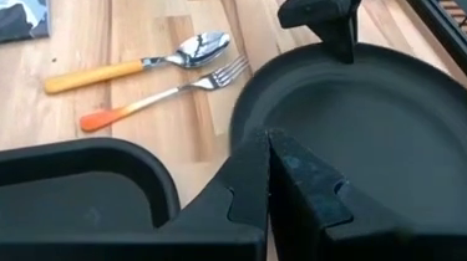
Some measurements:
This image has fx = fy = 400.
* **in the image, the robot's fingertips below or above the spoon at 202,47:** Below.
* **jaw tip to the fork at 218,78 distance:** 12 inches.
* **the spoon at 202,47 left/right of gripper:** Left.
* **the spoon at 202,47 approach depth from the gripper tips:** 12 inches.
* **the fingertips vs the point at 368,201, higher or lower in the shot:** Higher.
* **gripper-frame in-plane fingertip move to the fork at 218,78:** Left: 1 inch / down: 4 inches.
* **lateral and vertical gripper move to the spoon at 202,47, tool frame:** Left: 2 inches / down: 3 inches.
